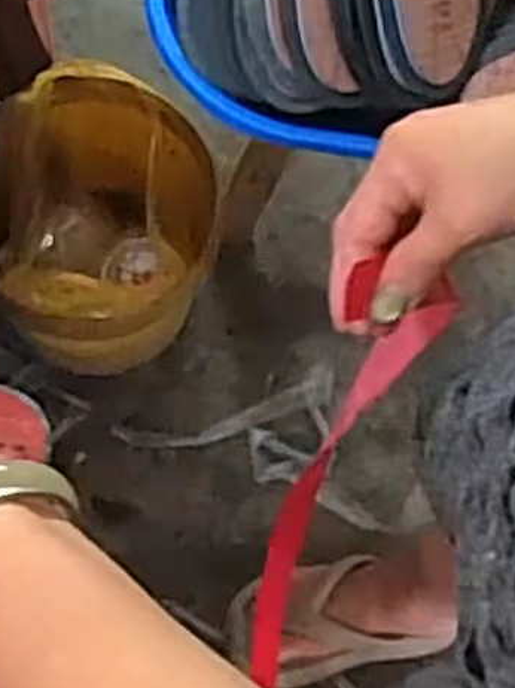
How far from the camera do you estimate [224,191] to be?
127.1cm

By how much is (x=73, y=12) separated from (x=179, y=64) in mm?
752

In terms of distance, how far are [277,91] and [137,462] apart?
2.183 feet

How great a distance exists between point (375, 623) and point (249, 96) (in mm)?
664

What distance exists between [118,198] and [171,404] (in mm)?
262

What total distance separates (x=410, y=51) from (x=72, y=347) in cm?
55.4

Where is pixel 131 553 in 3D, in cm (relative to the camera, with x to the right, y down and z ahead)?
(-14.4, 23.5, 127.9)

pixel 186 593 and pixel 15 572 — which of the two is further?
pixel 186 593

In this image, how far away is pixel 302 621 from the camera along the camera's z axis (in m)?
1.221

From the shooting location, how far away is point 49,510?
15.71 inches

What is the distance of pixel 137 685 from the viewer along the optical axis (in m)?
0.325

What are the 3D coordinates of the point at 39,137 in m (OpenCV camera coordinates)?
(-0.238, -0.225, 1.188)

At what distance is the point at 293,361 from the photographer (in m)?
1.383

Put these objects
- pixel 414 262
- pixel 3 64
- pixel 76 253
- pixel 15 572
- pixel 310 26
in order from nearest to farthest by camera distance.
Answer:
1. pixel 15 572
2. pixel 414 262
3. pixel 310 26
4. pixel 3 64
5. pixel 76 253

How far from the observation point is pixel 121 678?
0.326m

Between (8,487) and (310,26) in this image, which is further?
(310,26)

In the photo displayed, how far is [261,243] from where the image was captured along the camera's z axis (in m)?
1.382

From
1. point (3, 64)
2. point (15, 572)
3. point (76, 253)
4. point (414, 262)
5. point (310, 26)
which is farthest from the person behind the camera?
point (76, 253)

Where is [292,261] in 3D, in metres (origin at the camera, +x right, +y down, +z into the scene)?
(0.042, -0.104, 1.391)

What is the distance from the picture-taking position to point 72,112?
1.174 metres

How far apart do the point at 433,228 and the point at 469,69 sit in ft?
1.024

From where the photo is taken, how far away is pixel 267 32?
0.714 metres

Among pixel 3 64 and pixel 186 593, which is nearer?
pixel 3 64
